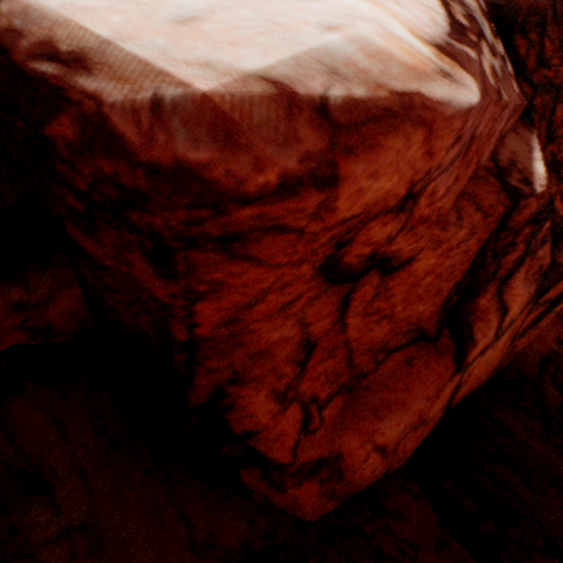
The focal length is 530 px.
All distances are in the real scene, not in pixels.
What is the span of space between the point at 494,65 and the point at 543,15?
353 centimetres

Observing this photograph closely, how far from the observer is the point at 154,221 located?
13.3 feet

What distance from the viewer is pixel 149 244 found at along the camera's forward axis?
4266mm

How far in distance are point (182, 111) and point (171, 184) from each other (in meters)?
0.54

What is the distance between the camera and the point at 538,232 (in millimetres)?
8122

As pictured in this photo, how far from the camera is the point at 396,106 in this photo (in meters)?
4.38

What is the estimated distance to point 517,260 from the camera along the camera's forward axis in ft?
26.9

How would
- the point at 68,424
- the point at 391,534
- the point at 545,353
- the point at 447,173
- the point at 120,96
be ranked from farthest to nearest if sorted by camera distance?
1. the point at 545,353
2. the point at 391,534
3. the point at 68,424
4. the point at 447,173
5. the point at 120,96

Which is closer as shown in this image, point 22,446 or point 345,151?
point 345,151

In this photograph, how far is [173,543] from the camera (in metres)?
6.12

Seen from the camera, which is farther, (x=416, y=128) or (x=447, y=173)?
(x=447, y=173)

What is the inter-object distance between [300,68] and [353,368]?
421cm

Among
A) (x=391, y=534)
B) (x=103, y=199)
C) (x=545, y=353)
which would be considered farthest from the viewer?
(x=545, y=353)

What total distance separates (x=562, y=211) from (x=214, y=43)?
290 inches

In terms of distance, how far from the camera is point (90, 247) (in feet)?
15.9

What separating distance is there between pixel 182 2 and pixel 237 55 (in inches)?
44.7

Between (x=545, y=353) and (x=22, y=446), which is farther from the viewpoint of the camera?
(x=545, y=353)

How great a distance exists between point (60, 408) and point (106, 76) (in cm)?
374

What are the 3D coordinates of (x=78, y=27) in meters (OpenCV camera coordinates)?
(-1.70, -2.14, 4.27)

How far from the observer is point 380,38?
4.58 metres

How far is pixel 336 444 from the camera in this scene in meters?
7.15

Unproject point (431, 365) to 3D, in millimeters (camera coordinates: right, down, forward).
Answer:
(2183, 1162, 7805)

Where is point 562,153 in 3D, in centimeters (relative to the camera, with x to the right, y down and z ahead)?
(501, -232, 906)
